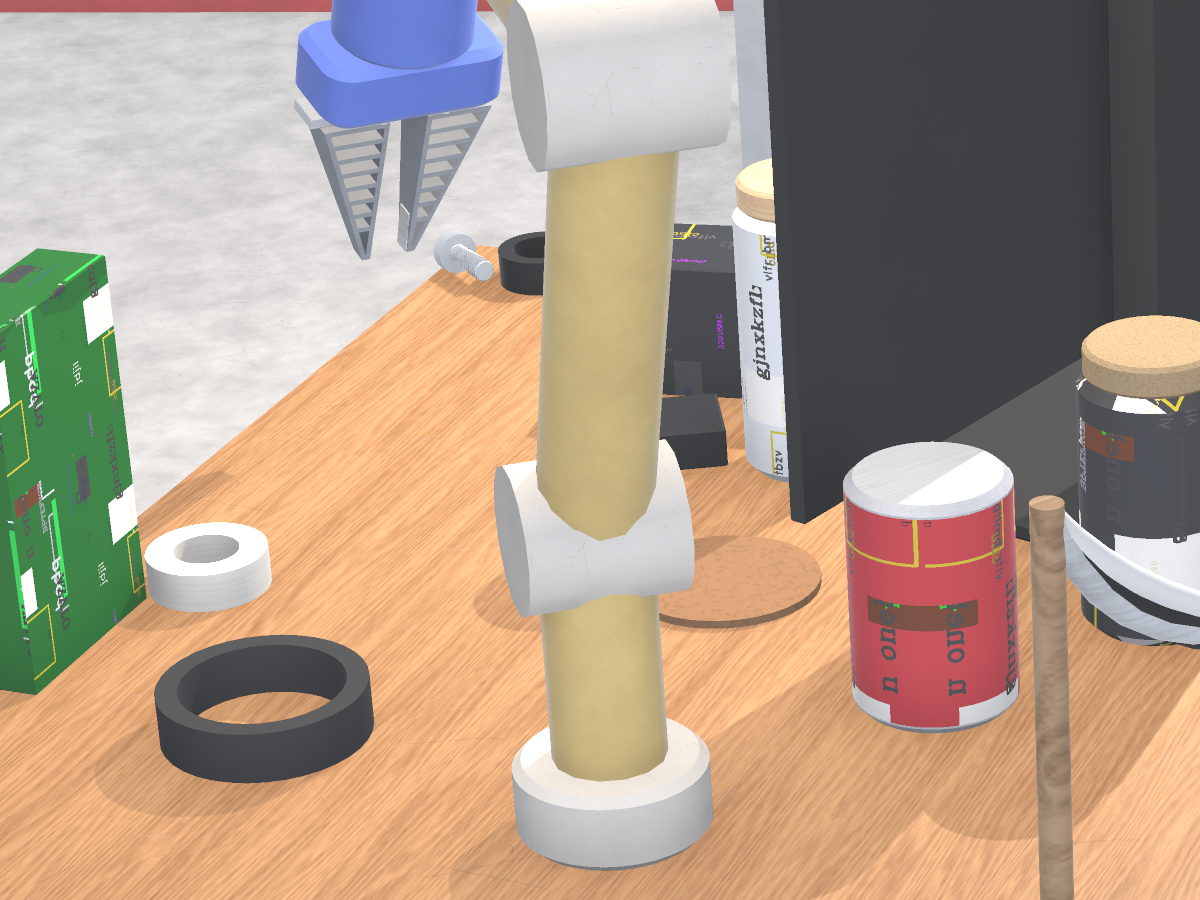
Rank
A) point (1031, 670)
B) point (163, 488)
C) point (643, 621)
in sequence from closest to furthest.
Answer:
point (643, 621), point (1031, 670), point (163, 488)

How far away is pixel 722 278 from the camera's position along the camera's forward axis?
7.216 ft

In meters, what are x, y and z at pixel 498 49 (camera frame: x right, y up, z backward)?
(-0.050, 0.198, -2.122)

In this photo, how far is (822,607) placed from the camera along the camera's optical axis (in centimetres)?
199.9

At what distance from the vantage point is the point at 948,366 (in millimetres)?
1971

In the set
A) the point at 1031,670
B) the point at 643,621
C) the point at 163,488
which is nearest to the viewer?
the point at 643,621

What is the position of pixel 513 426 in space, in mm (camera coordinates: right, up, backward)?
(-44, 12, -2213)

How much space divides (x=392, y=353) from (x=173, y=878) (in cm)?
56.0

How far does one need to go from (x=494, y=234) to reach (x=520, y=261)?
2.180 meters

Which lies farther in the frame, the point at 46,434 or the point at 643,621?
the point at 46,434

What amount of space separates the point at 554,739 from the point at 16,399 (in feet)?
1.015

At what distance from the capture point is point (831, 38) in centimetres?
184.5

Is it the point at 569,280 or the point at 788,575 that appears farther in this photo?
the point at 788,575

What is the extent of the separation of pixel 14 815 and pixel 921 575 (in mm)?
406

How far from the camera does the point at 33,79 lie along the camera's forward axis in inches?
201.14

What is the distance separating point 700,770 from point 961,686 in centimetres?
13.9

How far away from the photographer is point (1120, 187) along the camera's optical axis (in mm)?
2040

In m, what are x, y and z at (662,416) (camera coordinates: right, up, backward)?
(0.031, 0.017, -2.159)

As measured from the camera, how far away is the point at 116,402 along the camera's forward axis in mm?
2007

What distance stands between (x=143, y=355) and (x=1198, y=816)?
2617 millimetres

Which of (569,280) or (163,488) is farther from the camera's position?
(163,488)

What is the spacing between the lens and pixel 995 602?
1860 millimetres

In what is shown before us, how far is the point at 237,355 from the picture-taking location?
4289 millimetres
